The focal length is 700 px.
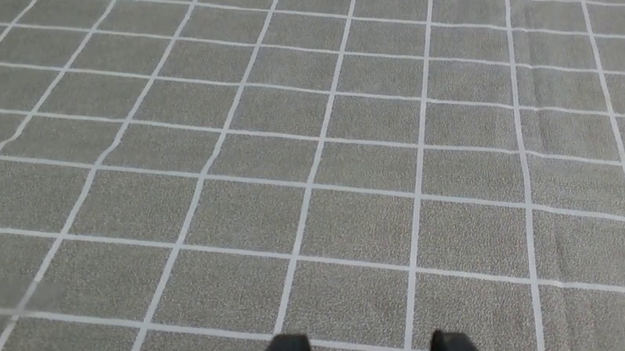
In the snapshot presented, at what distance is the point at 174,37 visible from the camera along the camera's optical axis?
1.371ft

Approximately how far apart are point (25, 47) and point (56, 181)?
12.2 cm

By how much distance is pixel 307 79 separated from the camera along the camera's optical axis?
38.4 centimetres

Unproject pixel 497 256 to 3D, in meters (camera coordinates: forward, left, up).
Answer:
(0.287, -0.076, -0.033)

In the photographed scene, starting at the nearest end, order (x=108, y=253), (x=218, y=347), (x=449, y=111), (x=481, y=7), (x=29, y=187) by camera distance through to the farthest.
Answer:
(x=218, y=347) → (x=108, y=253) → (x=29, y=187) → (x=449, y=111) → (x=481, y=7)

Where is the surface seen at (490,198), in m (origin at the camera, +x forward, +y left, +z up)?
(0.312, -0.080, -0.010)

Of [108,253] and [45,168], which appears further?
[45,168]

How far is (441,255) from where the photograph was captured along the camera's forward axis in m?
0.288

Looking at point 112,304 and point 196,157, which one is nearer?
point 112,304

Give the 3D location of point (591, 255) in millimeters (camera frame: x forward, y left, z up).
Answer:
(287, -116, -33)

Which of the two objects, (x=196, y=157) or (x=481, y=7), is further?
(x=481, y=7)

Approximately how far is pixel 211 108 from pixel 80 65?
0.085 metres

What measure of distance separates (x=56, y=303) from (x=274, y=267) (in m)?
0.083

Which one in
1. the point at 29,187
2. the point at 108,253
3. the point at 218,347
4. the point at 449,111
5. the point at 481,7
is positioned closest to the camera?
the point at 218,347

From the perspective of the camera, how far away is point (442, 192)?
316 mm

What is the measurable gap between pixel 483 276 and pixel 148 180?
155 millimetres

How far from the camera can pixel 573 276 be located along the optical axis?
0.278 meters

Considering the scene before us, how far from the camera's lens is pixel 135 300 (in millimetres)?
272

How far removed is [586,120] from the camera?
0.356 meters

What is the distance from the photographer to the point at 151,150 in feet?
1.116

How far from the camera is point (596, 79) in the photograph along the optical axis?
384mm

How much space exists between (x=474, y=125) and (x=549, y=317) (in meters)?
0.119

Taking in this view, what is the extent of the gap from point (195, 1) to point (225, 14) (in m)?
0.025
